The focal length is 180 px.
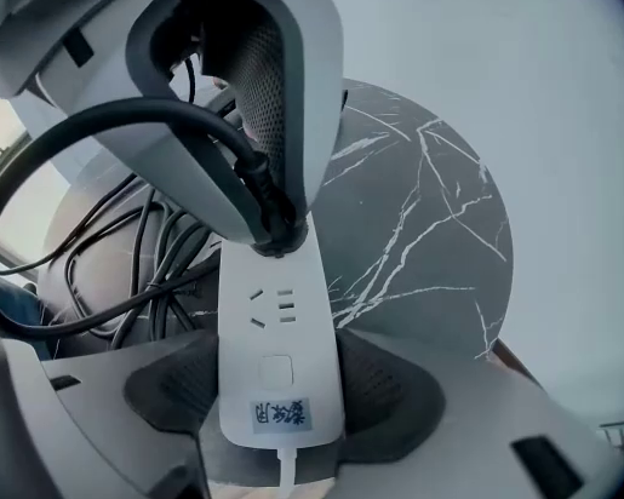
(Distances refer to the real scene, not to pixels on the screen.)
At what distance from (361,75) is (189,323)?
0.628m

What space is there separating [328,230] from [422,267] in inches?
3.08

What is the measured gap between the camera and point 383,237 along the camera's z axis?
0.144 m

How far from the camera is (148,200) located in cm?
14.1

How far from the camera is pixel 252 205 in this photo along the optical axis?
0.201 ft

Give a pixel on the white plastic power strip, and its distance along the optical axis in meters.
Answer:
(274, 342), 0.080 meters

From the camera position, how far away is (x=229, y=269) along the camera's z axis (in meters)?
0.094

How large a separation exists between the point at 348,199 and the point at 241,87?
12.1cm

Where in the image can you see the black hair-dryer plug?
(269, 225)

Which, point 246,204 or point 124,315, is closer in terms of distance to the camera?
point 246,204

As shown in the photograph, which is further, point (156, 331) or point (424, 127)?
point (424, 127)

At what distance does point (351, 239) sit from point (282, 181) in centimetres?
9.0

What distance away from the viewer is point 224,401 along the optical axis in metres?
0.065

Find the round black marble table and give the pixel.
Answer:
[418,216]

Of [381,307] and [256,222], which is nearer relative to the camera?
[256,222]

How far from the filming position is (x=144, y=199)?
15.0 centimetres

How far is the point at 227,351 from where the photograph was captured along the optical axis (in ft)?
0.249

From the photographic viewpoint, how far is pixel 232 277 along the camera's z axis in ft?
0.305

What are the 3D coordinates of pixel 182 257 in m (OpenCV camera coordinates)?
(-0.104, 0.008, 0.127)

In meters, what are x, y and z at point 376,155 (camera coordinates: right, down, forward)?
(0.078, -0.109, 0.198)
